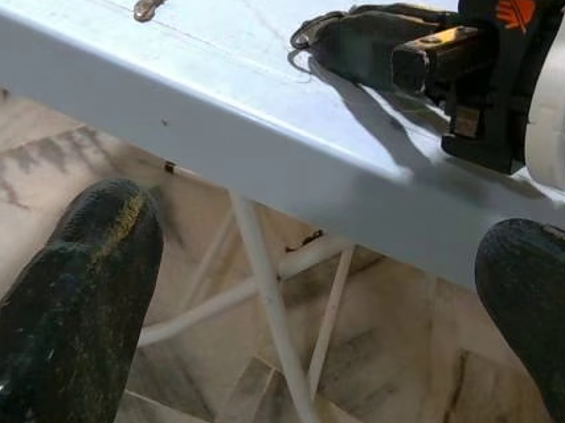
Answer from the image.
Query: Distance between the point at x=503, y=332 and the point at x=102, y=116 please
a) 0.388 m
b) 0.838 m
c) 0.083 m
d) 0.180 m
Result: d
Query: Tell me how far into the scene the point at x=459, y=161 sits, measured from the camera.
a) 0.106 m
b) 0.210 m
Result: b
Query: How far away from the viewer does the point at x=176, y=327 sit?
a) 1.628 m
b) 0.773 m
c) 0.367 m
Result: b
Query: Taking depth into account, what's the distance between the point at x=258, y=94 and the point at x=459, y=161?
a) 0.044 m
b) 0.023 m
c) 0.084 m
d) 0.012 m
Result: c
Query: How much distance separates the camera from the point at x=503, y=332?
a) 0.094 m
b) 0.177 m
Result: a
